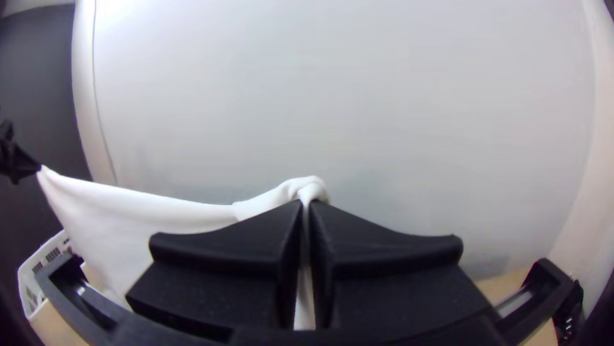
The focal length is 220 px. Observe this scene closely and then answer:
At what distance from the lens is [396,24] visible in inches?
12.24

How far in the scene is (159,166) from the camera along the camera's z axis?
57.2cm

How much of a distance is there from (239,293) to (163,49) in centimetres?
60.3

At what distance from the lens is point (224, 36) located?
388 mm

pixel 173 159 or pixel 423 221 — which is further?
pixel 173 159

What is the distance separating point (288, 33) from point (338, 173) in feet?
0.931

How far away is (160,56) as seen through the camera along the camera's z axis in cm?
44.2

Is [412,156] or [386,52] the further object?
[412,156]

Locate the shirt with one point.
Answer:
[128,218]

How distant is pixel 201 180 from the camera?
535mm

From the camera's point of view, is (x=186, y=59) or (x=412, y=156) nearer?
(x=412, y=156)

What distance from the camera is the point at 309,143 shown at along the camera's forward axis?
42.4cm

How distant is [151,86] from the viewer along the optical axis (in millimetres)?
481

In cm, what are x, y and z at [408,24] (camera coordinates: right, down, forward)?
(17.2, -21.0, 30.5)

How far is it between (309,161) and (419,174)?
0.222 meters

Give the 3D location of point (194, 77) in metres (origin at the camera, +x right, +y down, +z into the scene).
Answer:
(-0.259, -0.159, 0.437)

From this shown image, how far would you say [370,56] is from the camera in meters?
0.342

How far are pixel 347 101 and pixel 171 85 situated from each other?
1.397 feet
